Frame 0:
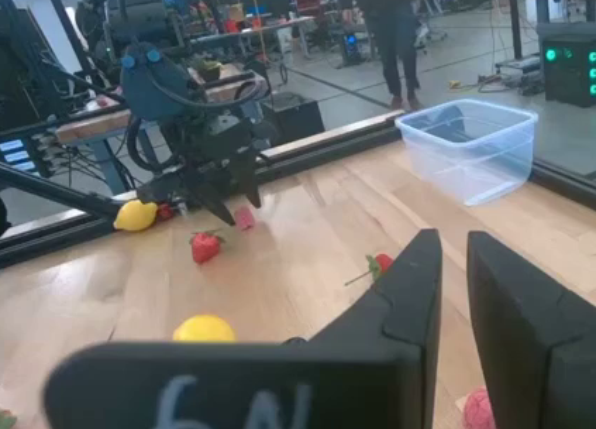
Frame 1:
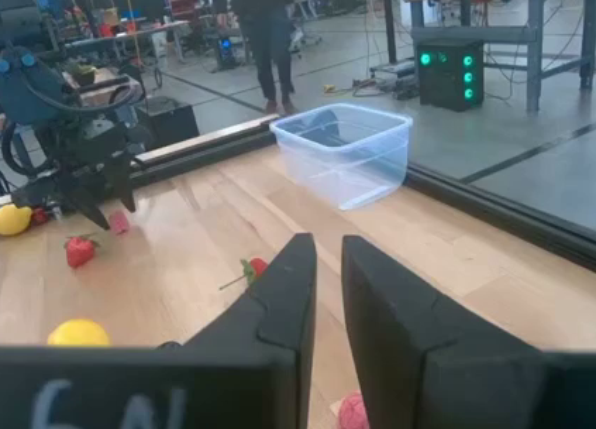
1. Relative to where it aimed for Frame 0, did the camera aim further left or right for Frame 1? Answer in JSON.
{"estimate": "right"}
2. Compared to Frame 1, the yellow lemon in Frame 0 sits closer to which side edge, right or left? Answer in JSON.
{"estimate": "right"}
